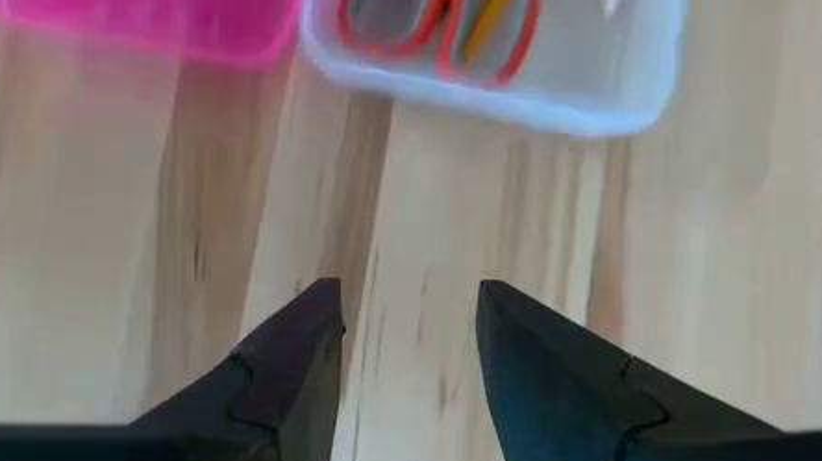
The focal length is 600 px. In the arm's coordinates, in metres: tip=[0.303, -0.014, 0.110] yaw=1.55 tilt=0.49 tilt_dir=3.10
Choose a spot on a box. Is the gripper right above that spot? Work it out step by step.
Box: at (639, 62)
Going straight down, the gripper lands at: (391, 299)
Error right in the image ≈ 0.095 m
Error up in the image ≈ 0.089 m
Image right, in the arm's axes = (cos(yaw), sin(yaw)) = (cos(1.55), sin(1.55)) = (0.021, 1.000)
Image up, in the arm's axes = (-sin(yaw), cos(yaw)) = (-1.000, 0.021)
Move = error right · image right + error up · image up = 0.095 · (0.021, 1.000) + 0.089 · (-1.000, 0.021) = (-0.087, 0.097) m
Goal = tip + move = (0.303, -0.014) + (-0.087, 0.097) = (0.216, 0.083) m
Distance to move = √((-0.087)² + 0.097²) = 0.130 m
Lined up (within 0.02 m)? 0.130 ≥ 0.02, so no
